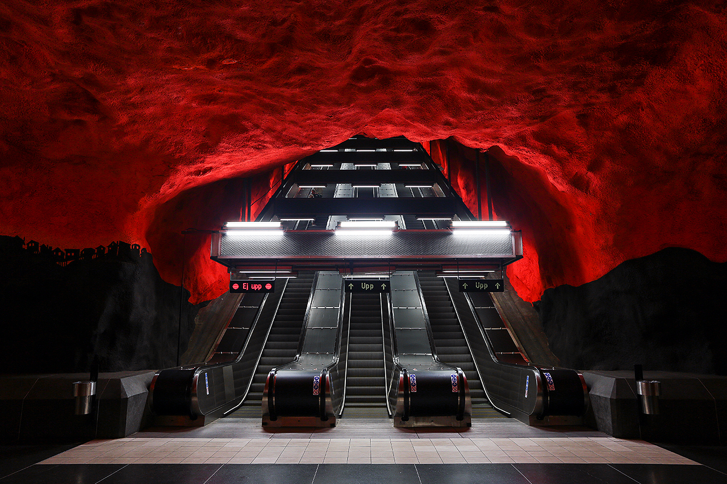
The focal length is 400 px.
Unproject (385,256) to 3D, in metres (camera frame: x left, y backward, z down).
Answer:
(-0.50, -8.83, 0.32)

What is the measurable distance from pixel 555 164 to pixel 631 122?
4.48ft

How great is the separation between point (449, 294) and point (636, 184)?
22.6 ft

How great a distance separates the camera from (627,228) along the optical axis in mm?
6723

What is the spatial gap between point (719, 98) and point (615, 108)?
118 centimetres

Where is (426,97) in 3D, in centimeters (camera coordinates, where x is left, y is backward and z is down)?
(-96, -602, -218)

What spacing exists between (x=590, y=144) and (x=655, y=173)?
1064mm

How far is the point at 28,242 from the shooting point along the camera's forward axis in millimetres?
6402

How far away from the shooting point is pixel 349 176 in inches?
531

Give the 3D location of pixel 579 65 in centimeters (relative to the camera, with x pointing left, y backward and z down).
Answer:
(-273, -504, -224)

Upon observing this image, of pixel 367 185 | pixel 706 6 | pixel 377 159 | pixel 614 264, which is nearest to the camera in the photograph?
pixel 706 6

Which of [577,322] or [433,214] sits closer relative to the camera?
[577,322]

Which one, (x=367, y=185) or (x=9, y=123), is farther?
(x=367, y=185)

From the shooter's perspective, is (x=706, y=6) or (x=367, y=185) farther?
(x=367, y=185)

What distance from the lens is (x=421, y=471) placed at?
4262 millimetres

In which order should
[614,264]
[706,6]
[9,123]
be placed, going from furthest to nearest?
[614,264], [9,123], [706,6]

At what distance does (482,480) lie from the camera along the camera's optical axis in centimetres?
397

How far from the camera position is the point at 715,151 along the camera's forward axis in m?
5.82

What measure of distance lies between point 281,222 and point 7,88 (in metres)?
4.70

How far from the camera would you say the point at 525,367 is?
7215 millimetres

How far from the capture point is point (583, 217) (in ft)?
24.1

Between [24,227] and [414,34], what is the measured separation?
6.70 metres

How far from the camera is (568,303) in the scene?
8.59 metres
